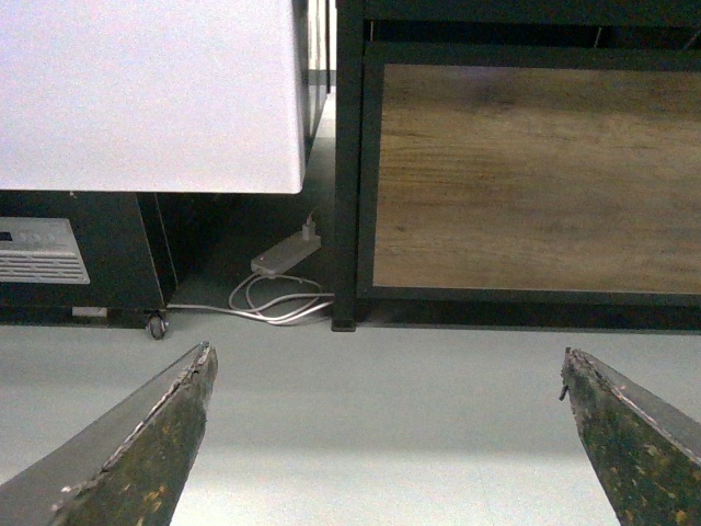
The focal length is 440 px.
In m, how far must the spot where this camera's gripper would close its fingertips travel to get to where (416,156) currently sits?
0.69

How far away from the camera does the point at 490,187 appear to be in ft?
2.57

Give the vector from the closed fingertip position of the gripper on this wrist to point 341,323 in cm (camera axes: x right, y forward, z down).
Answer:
(-2.8, 82.1, 9.7)

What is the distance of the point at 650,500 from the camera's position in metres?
0.07

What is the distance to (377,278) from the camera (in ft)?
2.94

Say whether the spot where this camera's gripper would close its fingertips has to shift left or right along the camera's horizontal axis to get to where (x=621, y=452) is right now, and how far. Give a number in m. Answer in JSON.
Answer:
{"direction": "right", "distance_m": 0.042}

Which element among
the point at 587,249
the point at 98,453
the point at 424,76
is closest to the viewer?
the point at 98,453

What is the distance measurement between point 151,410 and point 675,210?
3.183 ft

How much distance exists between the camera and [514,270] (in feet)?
2.88

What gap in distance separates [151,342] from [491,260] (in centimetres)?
71.7

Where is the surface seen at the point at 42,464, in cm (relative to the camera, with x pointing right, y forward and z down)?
(-4.5, 6.4, 2.9)

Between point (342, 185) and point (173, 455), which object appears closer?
point (173, 455)

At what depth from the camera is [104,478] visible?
0.203 ft

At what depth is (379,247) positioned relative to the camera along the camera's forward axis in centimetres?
85.3

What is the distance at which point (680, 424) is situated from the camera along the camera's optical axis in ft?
0.24

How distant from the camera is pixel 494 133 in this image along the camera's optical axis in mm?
728

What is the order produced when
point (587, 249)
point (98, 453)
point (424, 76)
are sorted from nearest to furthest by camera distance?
point (98, 453) → point (424, 76) → point (587, 249)

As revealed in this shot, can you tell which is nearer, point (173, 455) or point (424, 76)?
point (173, 455)

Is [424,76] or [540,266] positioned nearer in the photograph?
[424,76]

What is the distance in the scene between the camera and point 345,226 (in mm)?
800

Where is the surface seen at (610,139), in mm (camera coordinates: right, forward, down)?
(436, 724, -214)

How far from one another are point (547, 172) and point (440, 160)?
19.0 centimetres

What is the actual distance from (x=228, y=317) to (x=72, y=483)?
3.100 feet

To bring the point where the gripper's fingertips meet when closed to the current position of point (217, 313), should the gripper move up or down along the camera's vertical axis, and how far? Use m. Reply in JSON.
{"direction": "down", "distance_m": 0.082}

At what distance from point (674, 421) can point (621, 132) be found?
79.6cm

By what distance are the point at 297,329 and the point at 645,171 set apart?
724 millimetres

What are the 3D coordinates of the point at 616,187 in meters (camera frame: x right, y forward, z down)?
(0.478, 0.778, -0.144)
